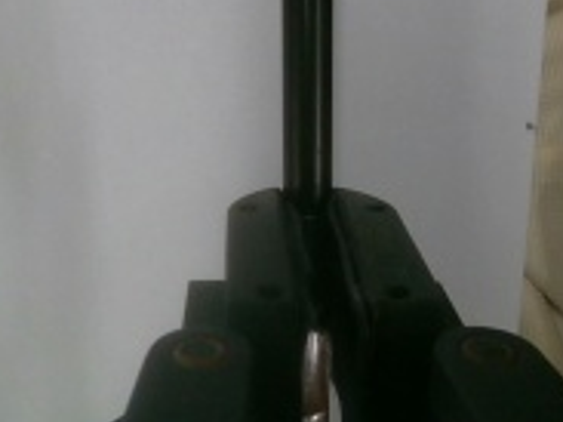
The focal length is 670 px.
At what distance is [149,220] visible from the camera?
18.0 centimetres

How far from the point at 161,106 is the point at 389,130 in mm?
65

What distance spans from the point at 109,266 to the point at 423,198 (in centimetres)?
9.1

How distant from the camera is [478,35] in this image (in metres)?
0.20

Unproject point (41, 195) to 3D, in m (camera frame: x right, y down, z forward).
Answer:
(-0.064, -0.004, 0.175)

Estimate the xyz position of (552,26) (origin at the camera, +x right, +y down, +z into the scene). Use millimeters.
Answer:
(112, -77, 282)

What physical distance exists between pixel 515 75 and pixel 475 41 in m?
0.02

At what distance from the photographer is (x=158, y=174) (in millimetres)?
181

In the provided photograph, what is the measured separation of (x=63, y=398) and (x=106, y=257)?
0.129 ft

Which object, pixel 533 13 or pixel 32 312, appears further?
pixel 533 13

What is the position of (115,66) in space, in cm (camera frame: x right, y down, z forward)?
(-4.6, -4.0, 17.9)

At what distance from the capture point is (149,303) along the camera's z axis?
180mm

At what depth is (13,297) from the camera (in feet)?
0.57

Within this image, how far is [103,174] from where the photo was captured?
0.584ft

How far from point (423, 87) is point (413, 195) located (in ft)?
0.10

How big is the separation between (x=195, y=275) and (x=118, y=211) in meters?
0.03

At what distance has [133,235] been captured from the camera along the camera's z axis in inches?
7.07

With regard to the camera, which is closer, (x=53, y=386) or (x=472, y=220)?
(x=53, y=386)

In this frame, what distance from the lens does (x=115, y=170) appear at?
0.586 feet

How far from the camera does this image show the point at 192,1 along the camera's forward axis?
0.603 ft
